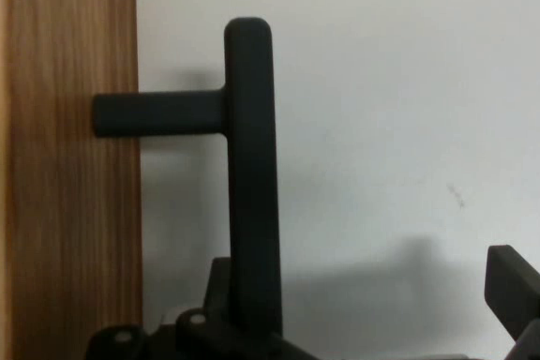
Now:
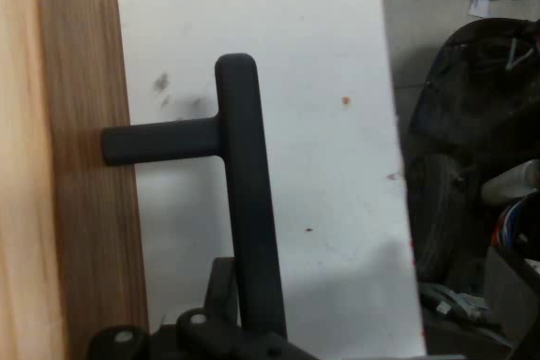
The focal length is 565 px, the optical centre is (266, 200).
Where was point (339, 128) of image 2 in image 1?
out of view
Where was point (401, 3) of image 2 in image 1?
out of view
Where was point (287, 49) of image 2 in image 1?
out of view
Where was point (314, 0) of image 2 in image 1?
out of view
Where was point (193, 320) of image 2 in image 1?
on the gripper
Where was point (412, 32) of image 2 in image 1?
out of view
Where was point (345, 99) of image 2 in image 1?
out of view
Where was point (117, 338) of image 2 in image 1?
on the gripper
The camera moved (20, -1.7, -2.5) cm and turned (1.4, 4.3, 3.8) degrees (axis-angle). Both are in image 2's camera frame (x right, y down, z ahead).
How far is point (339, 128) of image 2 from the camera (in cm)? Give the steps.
Match in image 1: out of view, so can't triangulate
Estimated depth: about 25.0 cm
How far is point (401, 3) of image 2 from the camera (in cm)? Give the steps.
Match in image 1: out of view, so can't triangulate
Estimated depth: about 105.7 cm
